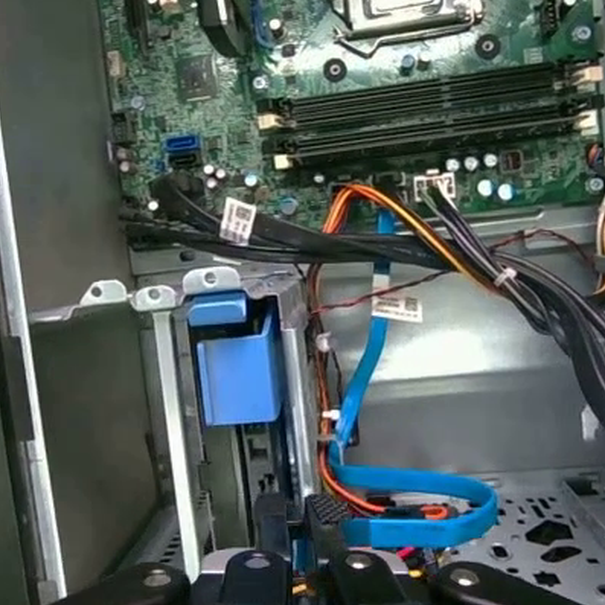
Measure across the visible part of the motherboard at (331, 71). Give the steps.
Real size: about 24.1 cm
Endpoints: (108, 71), (599, 71)
Size in the image = 599 - 108 = 491 px
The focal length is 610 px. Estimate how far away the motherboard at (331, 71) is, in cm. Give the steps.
Depth = focal length * real size / size in the image = 610 * 24.1 / 491 = 29.9 cm
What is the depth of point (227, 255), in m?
0.265
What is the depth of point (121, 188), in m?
0.327
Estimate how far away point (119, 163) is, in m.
0.324
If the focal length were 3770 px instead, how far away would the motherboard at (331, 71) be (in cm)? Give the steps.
Depth = focal length * real size / size in the image = 3770 * 24.1 / 491 = 185.0 cm
